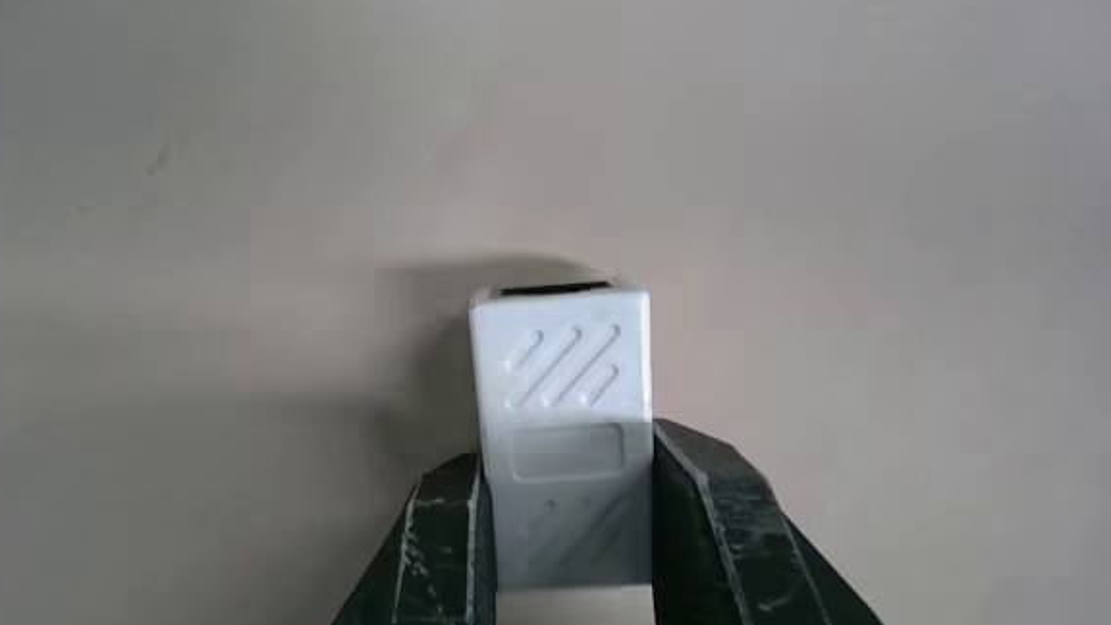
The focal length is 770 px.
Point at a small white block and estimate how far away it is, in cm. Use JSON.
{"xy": [564, 350], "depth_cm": 8.5}
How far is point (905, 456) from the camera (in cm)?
10.6
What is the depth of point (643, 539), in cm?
9.0
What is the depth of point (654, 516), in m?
0.09
